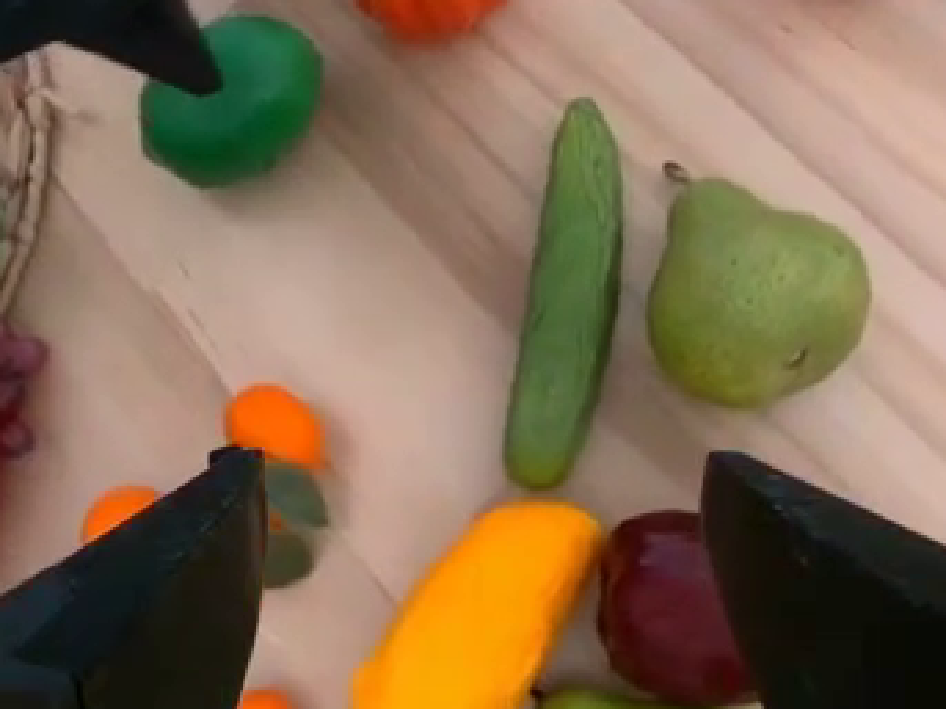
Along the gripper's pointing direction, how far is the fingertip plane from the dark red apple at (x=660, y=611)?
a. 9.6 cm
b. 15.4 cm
b.
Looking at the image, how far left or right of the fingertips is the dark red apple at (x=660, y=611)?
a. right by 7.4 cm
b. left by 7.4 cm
a.
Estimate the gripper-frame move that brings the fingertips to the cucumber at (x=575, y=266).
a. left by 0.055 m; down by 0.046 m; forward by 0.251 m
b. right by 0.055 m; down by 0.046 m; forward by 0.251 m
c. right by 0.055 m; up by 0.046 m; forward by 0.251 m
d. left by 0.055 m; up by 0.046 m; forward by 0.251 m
b.
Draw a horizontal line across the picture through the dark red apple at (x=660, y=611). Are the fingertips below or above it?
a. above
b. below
a.
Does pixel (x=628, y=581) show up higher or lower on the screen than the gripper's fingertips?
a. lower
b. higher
a.
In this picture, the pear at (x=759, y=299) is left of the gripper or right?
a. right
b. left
a.
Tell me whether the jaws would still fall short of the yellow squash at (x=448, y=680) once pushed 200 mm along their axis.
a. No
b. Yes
a.
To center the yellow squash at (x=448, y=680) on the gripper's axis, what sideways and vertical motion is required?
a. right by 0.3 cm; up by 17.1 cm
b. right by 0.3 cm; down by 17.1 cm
b.
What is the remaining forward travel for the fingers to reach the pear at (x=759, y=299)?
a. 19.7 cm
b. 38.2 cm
a.
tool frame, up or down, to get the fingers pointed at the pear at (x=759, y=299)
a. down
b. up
a.
